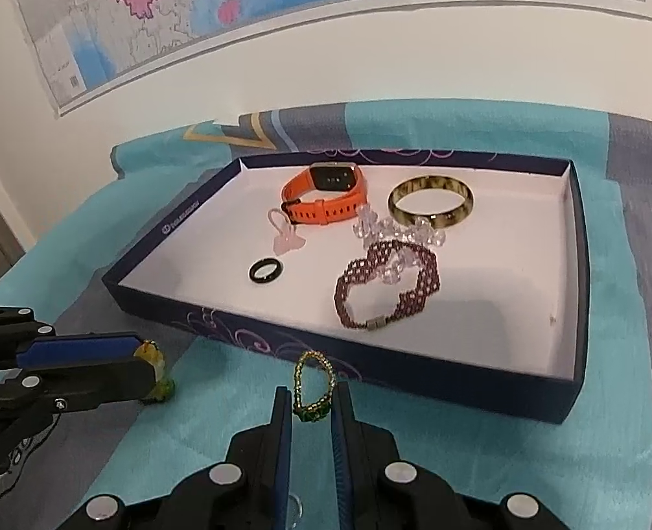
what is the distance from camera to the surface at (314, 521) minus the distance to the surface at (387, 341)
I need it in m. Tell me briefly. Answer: -0.06 meters.
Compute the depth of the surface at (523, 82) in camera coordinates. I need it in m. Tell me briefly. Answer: Roughly 0.30 meters.
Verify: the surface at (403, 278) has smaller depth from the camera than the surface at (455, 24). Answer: Yep
